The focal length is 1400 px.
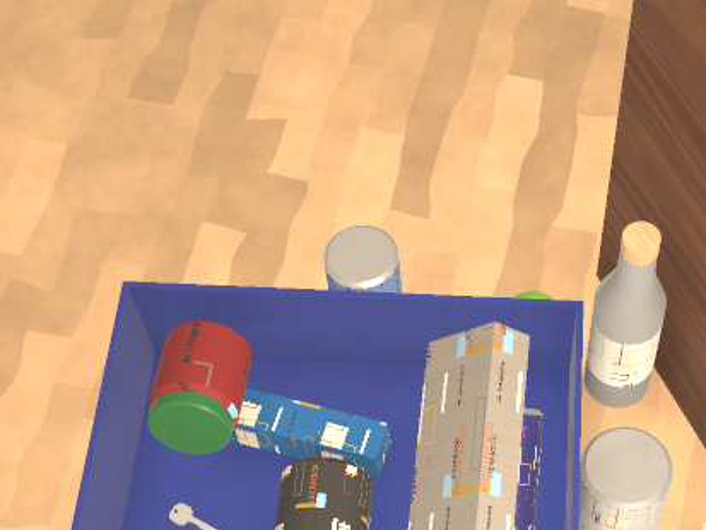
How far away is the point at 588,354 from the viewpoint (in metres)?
1.23

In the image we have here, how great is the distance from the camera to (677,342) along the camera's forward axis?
119.8 cm

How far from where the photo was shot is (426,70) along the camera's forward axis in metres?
1.49

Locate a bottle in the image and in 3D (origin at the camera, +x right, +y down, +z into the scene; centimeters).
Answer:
[626, 322], at (22.4, 4.7, 114.0)

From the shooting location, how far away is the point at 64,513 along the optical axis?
1246 millimetres

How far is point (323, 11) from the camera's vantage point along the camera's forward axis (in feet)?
5.08

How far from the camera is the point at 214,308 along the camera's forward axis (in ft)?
4.09

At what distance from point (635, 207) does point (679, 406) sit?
0.657ft

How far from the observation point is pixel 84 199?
4.710 ft

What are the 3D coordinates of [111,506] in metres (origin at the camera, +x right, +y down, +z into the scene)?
(-0.207, 0.208, 1.199)

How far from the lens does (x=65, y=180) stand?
4.759 ft

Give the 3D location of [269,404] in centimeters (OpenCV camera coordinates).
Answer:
(-7.4, 12.3, 123.8)
